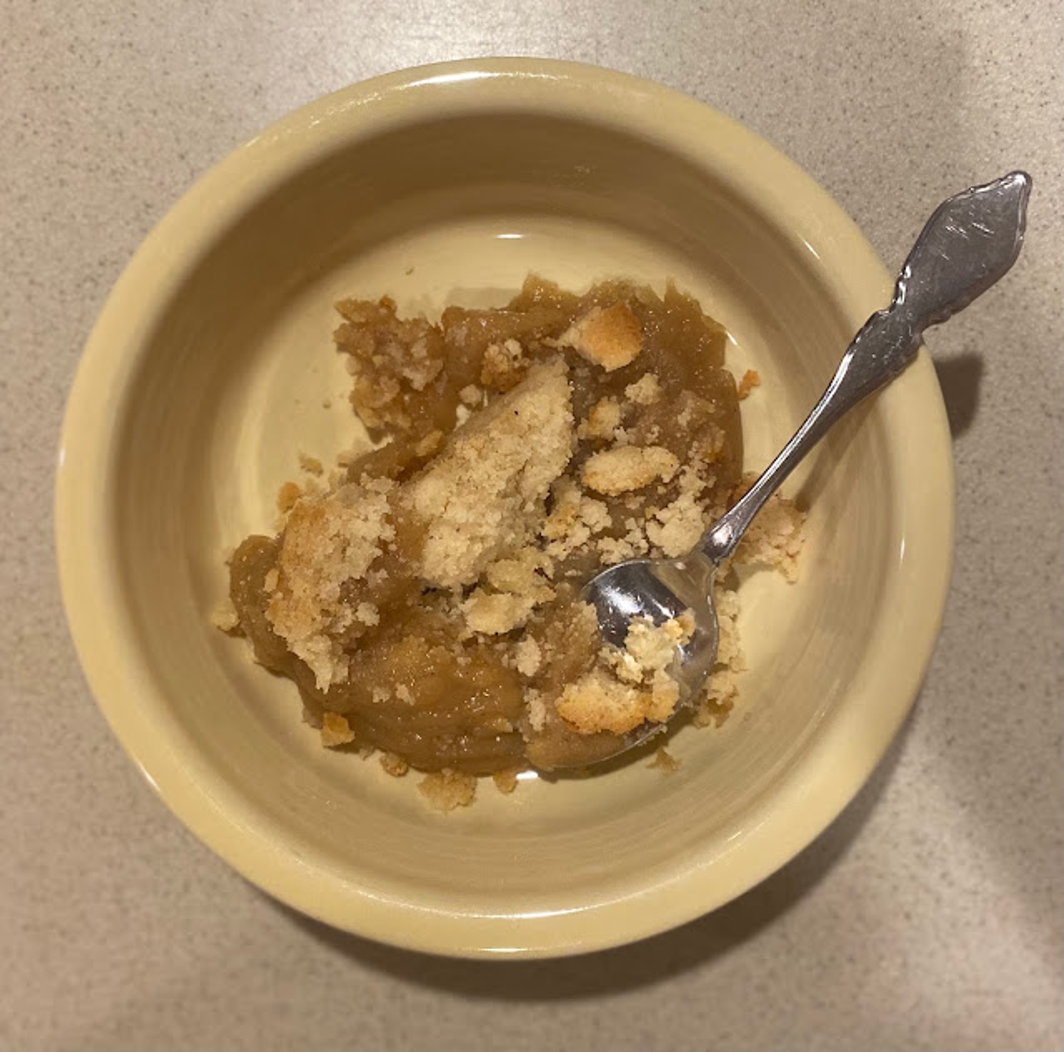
Question: Measure longest side of the crumb @ (493,478). Reply in plain English.
Answer: It comes to about 5.2 cm.

Question: Looking at the apple crumble, how wide is it? Reply in plain English.
Answer: Around 11.1 cm, I'd say.

